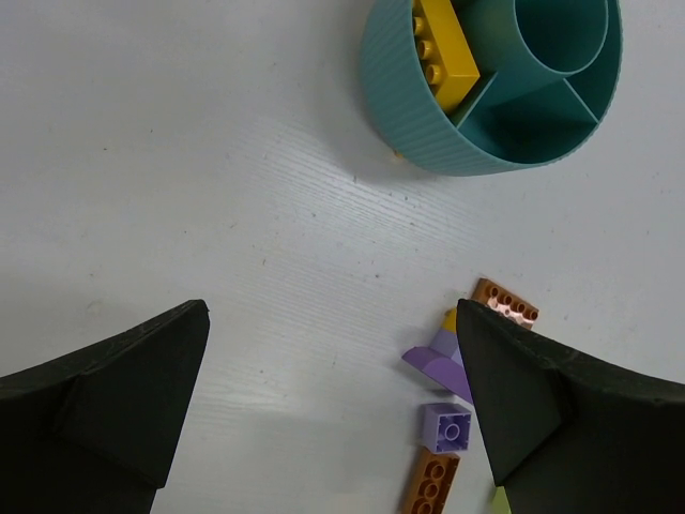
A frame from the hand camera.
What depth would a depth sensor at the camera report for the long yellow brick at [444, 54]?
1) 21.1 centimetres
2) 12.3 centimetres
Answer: 1
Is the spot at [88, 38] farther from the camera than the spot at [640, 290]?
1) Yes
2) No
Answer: 2
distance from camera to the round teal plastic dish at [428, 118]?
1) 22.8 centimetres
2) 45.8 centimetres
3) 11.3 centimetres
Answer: 1
